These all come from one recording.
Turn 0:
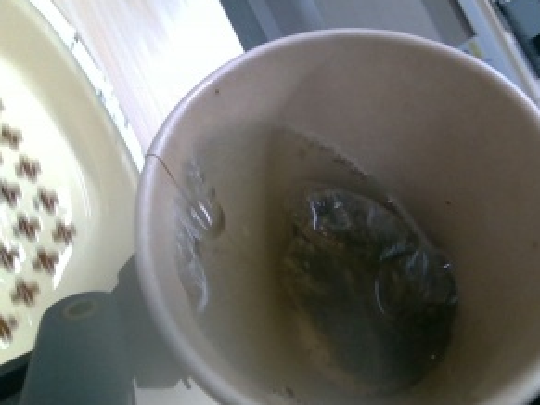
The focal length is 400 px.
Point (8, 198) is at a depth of 5.4 inches.
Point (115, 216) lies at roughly 5.9 inches from the camera.
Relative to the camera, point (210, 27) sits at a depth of 15.9 inches.
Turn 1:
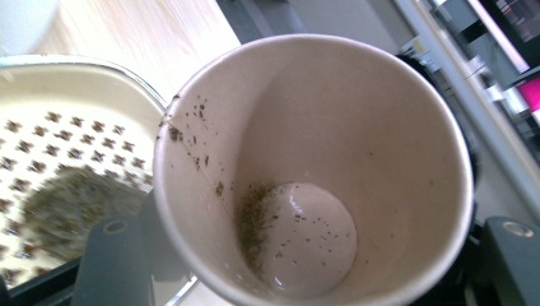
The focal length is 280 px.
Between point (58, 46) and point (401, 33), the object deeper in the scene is point (401, 33).
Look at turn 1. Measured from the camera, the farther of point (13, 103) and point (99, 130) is point (99, 130).
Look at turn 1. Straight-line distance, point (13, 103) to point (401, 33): 56.9 inches.
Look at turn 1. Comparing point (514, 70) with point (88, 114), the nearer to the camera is point (88, 114).
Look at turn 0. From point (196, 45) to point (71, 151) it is 10.2 inches.
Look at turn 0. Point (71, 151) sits 6.1 inches from the camera.
